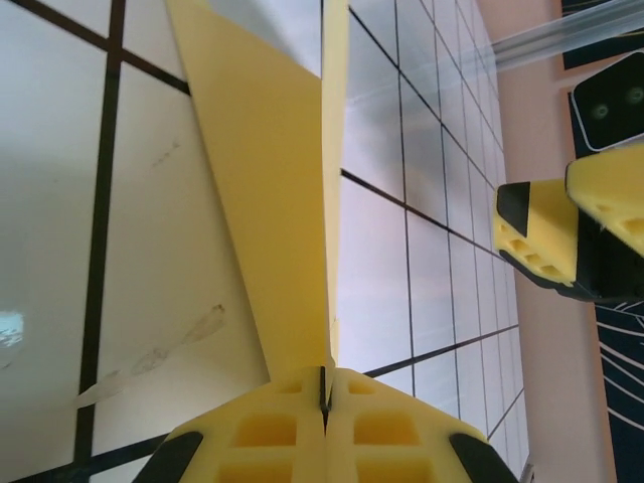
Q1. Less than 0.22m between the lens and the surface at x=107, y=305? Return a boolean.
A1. True

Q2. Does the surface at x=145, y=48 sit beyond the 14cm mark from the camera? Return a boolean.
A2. False

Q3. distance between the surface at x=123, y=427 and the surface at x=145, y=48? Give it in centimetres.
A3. 9.9cm.

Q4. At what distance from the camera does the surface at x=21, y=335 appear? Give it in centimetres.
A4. 7.9cm.

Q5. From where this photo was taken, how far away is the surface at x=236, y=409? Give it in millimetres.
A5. 73mm.

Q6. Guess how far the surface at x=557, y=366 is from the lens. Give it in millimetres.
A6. 640mm.

